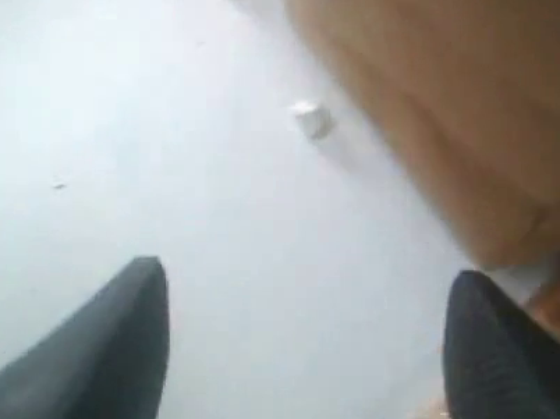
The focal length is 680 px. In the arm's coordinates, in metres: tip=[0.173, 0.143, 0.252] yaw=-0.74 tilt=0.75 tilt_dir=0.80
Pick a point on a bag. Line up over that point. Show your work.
Bag: at (541, 24)
Where the gripper would land: (285, 394)
Offset right in the picture ≈ 0.079 m
Offset up in the picture ≈ 0.110 m
Picture right, in the arm's axes = (cos(yaw), sin(yaw)) = (cos(-0.74), sin(-0.74)) = (0.738, -0.674)
Picture up, in the arm's axes = (-sin(yaw), cos(yaw)) = (0.674, 0.738)
Move = offset right · picture right + offset up · picture up = 0.079 · (0.738, -0.674) + 0.110 · (0.674, 0.738) = (0.132, 0.028) m
Goal = tip + move = (0.173, 0.143) + (0.132, 0.028) = (0.305, 0.171) m
Length of the move = √(0.132² + 0.028²) = 0.135 m
Lined up before the move (within 0.02 m)? 0.135 ≥ 0.02, so no
